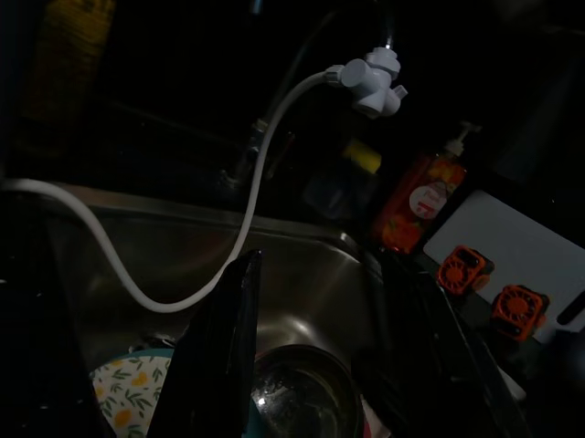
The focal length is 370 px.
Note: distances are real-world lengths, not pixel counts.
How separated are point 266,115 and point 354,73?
179mm

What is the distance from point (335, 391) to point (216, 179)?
1.069ft

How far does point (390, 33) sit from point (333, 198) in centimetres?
35.4

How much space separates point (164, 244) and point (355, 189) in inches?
15.26

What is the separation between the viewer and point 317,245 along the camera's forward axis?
647 millimetres

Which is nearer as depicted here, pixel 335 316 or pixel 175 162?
pixel 175 162

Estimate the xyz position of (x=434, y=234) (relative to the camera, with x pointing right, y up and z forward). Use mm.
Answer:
(310, -22, 795)

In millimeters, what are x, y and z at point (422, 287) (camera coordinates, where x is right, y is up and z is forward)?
(29, -14, 82)

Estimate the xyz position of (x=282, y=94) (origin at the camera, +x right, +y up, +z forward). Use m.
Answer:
(-0.012, 0.165, 0.461)

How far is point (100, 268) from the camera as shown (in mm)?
376

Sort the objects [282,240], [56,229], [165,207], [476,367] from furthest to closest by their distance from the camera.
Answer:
[282,240] > [165,207] > [56,229] > [476,367]

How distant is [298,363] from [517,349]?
37.7 cm

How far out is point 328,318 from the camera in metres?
0.681

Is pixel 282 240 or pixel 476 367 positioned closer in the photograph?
pixel 476 367

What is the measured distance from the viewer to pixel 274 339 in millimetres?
651

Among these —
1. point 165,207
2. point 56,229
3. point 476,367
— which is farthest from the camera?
point 165,207

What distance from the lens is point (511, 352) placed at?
572 millimetres

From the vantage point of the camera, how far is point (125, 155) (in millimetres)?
444

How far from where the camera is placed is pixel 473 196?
761 millimetres

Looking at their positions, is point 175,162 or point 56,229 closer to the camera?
point 56,229

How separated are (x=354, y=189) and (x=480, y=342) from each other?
637 mm

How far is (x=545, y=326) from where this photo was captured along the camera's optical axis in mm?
629

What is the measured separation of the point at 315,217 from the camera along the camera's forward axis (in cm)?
67.2
